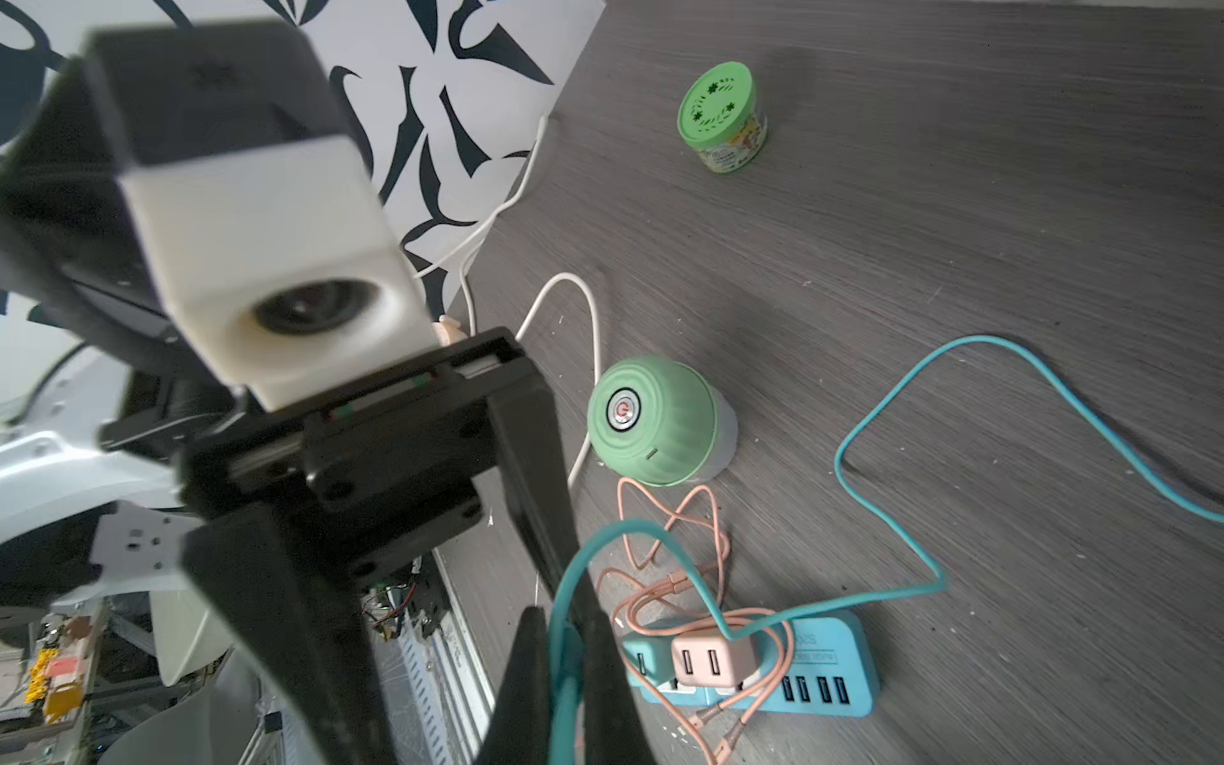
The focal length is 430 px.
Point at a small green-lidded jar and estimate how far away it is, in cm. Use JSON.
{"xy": [720, 120], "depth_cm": 36.4}
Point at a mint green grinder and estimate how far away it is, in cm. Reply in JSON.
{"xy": [660, 418], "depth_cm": 27.5}
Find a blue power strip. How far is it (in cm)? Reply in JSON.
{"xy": [830, 683], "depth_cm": 25.5}
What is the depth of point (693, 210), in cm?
43.0
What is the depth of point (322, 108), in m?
0.065
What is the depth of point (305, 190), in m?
0.062
